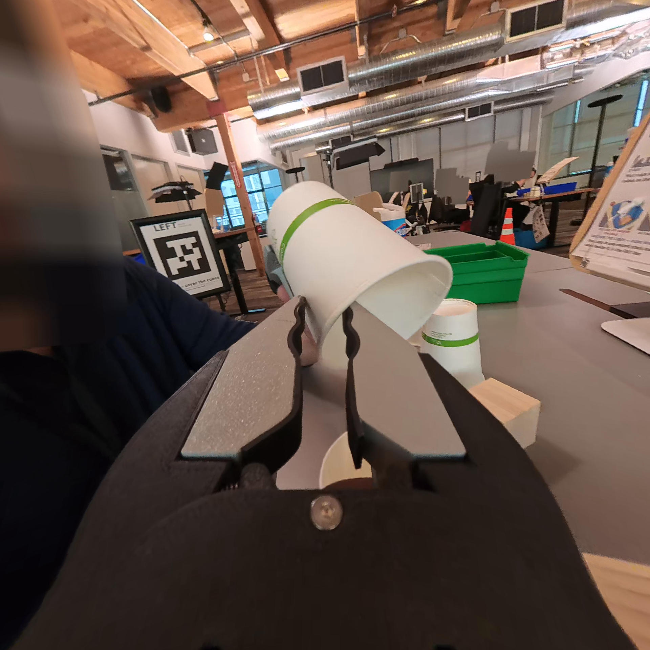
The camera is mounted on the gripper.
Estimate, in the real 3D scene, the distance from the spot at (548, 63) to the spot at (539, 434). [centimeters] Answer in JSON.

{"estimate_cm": 754.3}

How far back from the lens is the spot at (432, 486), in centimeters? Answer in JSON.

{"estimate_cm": 5.8}

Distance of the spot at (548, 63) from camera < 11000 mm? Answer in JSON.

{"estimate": true}

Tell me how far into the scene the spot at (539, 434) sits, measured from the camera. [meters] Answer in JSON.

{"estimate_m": 0.284}

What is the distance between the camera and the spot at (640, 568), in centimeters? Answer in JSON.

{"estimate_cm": 14.2}

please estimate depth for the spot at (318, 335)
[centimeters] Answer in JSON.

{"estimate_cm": 13.5}

